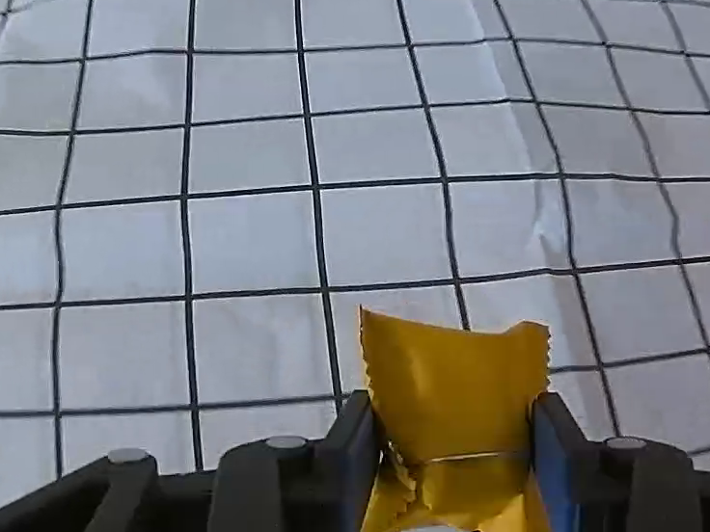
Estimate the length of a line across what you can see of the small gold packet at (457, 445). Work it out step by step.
Actual size ~ 4.0 cm
Endpoints: (457, 528), (459, 330)
Size in pixels = sqrt((459 - 457)**2 + (528 - 330)**2) = 198 px
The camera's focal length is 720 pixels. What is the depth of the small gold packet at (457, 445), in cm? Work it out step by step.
Distance from the camera = focal length * actual size / size in pixels = 720 * 4.0 / 198 = 14.5 cm
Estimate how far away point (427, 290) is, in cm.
25.2
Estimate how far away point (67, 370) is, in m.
0.211
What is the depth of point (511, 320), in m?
0.253
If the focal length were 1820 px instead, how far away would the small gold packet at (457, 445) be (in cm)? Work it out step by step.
Distance from the camera = focal length * actual size / size in pixels = 1820 * 4.0 / 198 = 36.8 cm
